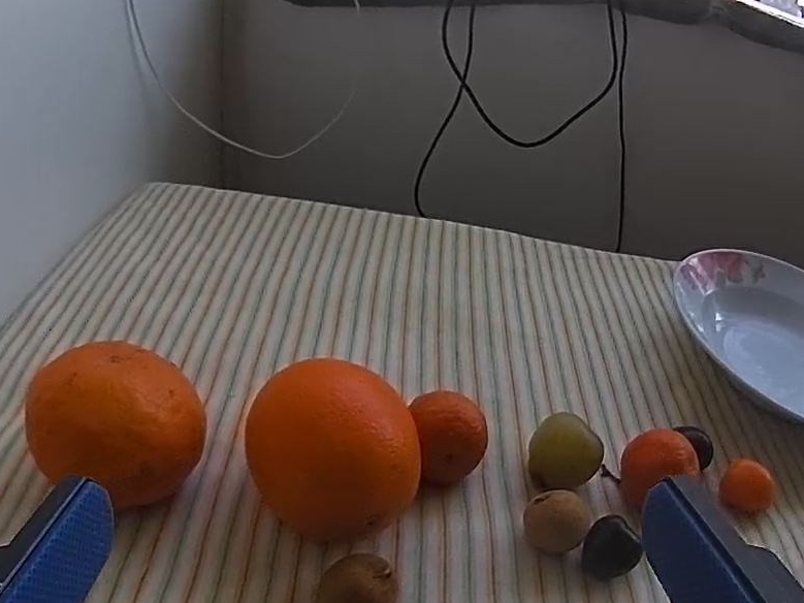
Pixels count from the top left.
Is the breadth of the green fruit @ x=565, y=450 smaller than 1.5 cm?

no

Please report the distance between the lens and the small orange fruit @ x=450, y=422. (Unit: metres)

0.253 m

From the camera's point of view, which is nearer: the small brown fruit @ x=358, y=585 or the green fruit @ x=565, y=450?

the small brown fruit

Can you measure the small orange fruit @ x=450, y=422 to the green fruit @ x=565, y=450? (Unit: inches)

2.0 in

